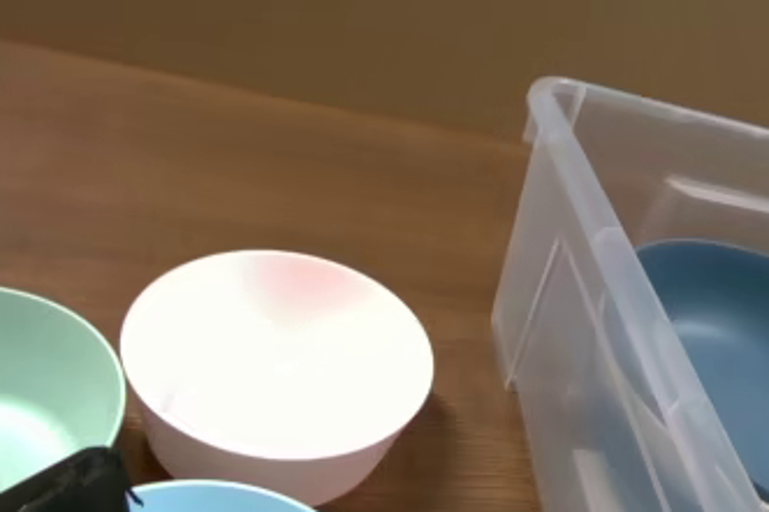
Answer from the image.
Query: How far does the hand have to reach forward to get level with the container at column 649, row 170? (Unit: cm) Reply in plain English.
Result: Along where the gripper points, the separation between its tips and the container at column 649, row 170 is 31.4 cm.
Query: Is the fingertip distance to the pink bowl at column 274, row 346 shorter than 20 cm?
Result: Nope
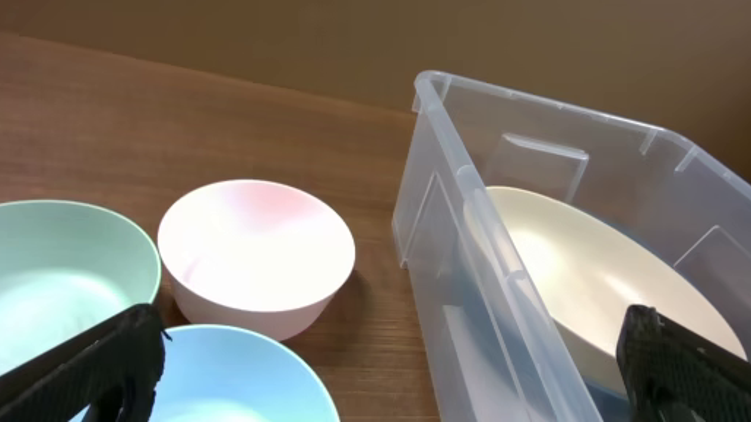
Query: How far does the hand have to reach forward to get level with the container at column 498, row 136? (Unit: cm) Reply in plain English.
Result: Along where the gripper points, the separation between its tips and the container at column 498, row 136 is 31.5 cm.
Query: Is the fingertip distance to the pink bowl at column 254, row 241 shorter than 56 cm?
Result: Yep
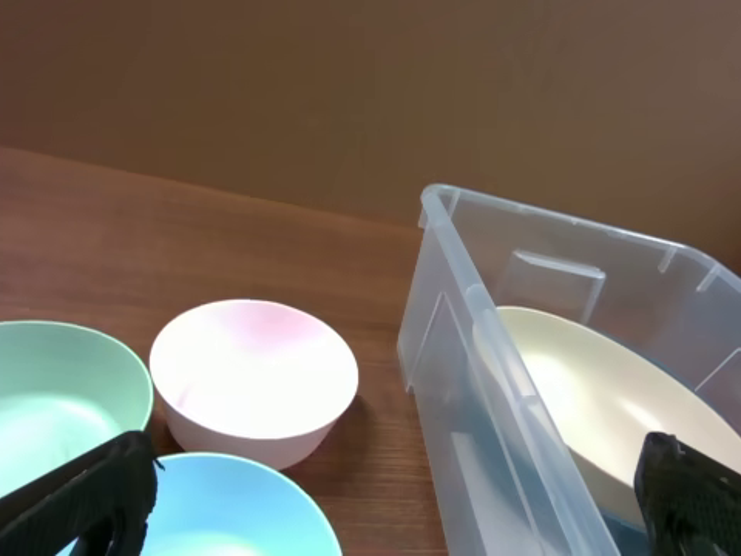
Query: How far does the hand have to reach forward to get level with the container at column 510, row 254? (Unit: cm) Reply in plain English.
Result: Along where the gripper points, the separation between its tips and the container at column 510, row 254 is 31.5 cm.
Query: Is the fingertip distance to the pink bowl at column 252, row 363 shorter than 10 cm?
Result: Nope
